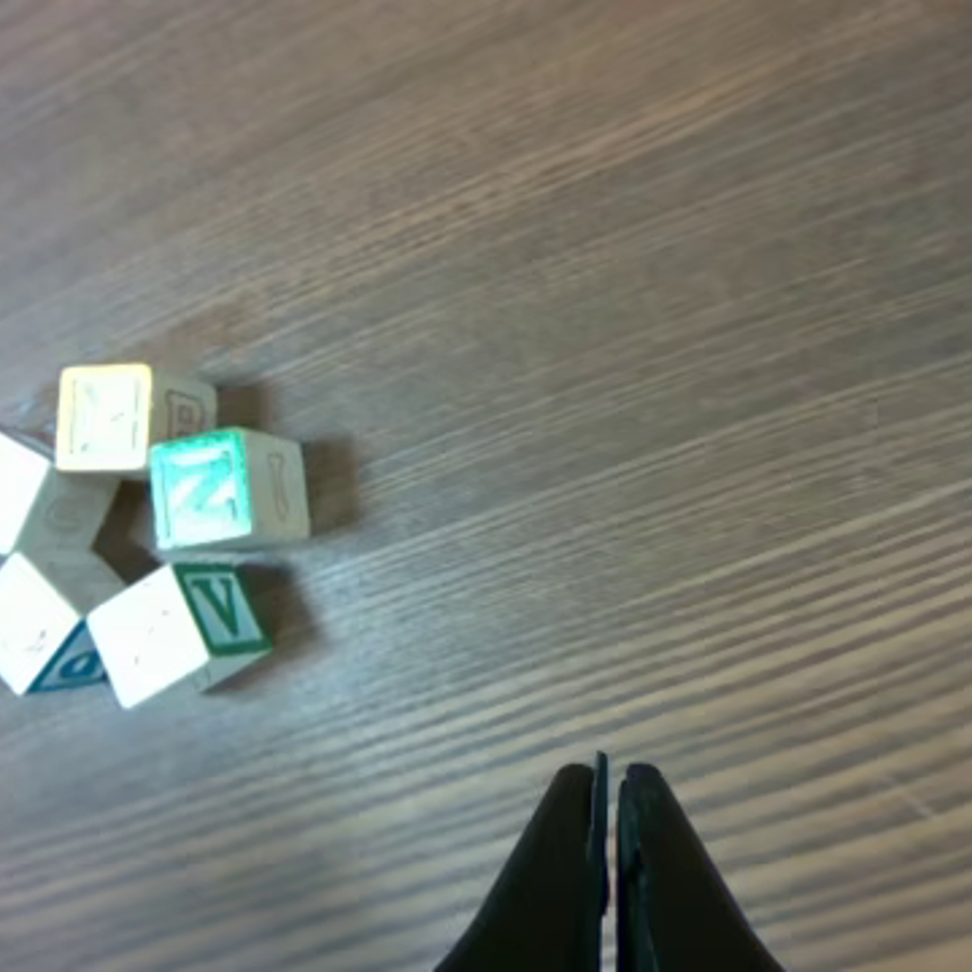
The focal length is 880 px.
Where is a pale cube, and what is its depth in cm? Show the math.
Location: (230, 471)
Edge pixels: (228, 430), (232, 546)
Apparent size = √((232 − 228)² + (546 − 430)²) = 116 px
Actual size ≈ 3.1 cm
Depth = focal length × actual size ÷ apparent size = 880 × 3.1 ÷ 116 = 23.5 cm
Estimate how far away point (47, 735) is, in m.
0.27
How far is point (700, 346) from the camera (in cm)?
24.1
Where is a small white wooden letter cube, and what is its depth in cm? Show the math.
Location: (20, 625)
Edge pixels: (40, 554), (40, 689)
Apparent size = 689 − 554 = 135 px
Actual size ≈ 3.8 cm
Depth = focal length × actual size ÷ apparent size = 880 × 3.8 ÷ 135 = 24.8 cm
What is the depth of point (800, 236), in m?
0.24
